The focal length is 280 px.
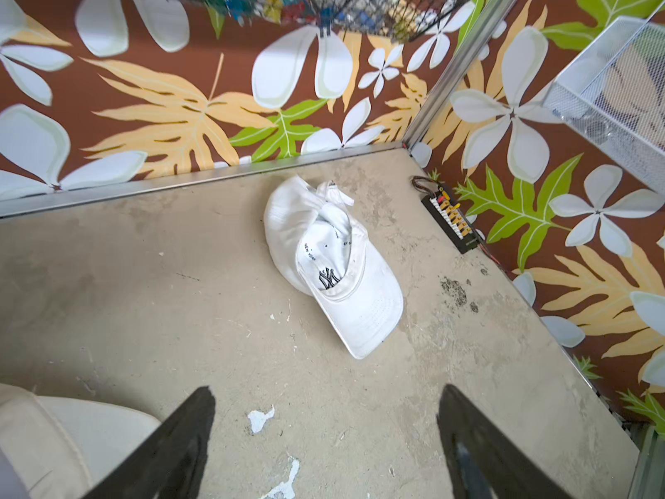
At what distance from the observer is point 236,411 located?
1.017 ft

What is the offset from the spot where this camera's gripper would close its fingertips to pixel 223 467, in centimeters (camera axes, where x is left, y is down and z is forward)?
(10.9, 15.7, 18.7)

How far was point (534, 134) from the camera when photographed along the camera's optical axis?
1.803ft

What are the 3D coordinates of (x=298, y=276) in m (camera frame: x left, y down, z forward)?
(0.046, 0.034, 0.374)

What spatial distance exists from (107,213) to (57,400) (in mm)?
228

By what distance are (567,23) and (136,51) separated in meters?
0.653

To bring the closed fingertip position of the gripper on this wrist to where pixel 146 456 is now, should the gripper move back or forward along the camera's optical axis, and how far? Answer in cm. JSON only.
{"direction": "back", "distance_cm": 3.0}

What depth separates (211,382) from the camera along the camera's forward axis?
1.032 feet

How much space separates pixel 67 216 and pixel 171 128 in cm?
16.7

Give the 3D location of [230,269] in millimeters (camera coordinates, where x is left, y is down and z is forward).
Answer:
(143, 26, 387)

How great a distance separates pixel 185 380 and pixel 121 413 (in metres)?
0.062

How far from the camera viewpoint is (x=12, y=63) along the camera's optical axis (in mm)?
258

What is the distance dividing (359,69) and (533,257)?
0.515 m

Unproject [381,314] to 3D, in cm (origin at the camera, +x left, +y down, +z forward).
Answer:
(-7.4, 9.2, 42.7)

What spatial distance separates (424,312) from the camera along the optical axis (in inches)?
18.49

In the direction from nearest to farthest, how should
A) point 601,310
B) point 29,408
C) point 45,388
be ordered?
point 29,408 → point 45,388 → point 601,310

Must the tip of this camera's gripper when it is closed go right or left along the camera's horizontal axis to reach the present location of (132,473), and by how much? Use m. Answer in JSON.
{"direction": "left", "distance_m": 0.043}

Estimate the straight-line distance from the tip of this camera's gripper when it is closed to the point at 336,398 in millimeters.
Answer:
288

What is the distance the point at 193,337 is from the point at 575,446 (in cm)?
59.2

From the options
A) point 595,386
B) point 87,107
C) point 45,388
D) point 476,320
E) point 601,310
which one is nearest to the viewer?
point 45,388

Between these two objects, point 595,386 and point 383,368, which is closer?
point 383,368

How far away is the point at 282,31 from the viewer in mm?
367

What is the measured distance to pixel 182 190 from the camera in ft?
1.384

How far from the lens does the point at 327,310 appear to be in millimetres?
363

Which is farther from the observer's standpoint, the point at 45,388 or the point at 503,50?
the point at 503,50

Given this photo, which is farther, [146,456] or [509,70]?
[509,70]

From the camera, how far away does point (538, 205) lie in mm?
576
